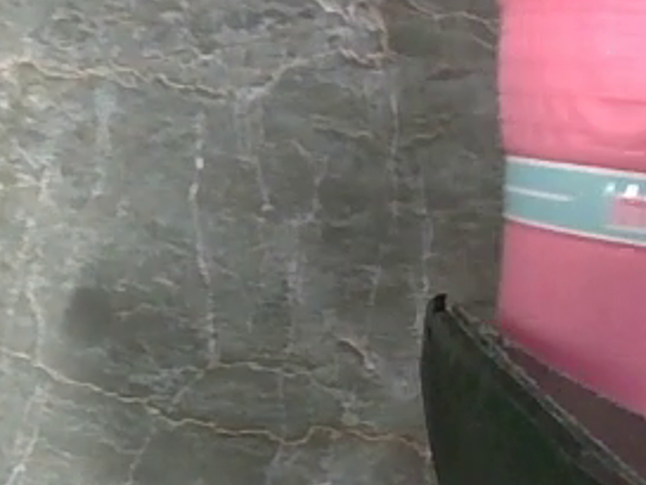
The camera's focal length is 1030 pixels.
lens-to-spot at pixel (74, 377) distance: 17 cm
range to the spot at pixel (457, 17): 17 cm
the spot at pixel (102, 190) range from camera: 17 cm
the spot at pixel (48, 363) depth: 17 cm
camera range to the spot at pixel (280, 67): 17 cm
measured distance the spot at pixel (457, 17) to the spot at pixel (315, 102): 3 cm
